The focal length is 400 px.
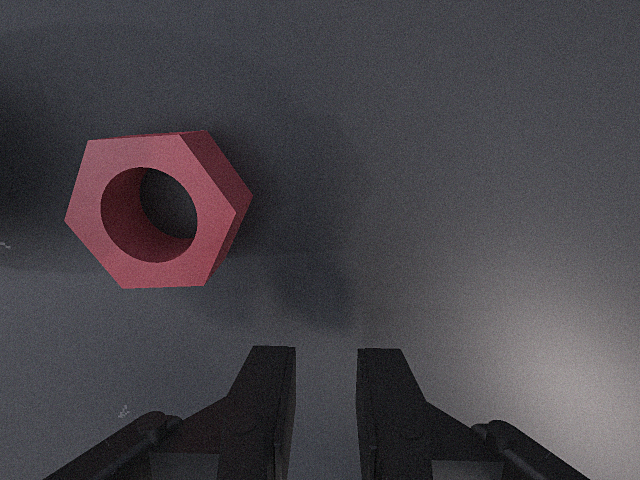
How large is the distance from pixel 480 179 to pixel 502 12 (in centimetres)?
3.5

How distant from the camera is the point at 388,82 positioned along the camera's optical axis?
0.089 m

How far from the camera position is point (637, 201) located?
0.094m

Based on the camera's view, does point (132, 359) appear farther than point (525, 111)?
Yes

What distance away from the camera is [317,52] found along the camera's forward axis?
0.088 metres

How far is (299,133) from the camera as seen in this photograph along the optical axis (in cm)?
9.3

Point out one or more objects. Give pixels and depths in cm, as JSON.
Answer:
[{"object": "nut", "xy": [126, 223], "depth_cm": 9.3}]

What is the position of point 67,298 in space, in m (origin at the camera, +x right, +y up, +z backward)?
(-0.069, -0.016, -0.110)

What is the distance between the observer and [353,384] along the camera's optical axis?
0.114m

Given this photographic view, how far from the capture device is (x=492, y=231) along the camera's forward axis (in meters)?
0.098

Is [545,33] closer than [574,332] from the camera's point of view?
Yes

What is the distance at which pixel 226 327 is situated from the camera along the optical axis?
0.110 metres

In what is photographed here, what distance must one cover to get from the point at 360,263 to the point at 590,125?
6.0 centimetres

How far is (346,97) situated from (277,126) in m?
0.017

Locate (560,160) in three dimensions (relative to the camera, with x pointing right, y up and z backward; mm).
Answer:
(55, 18, -92)

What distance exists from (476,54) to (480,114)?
0.013 m

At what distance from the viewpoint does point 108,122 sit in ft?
0.311
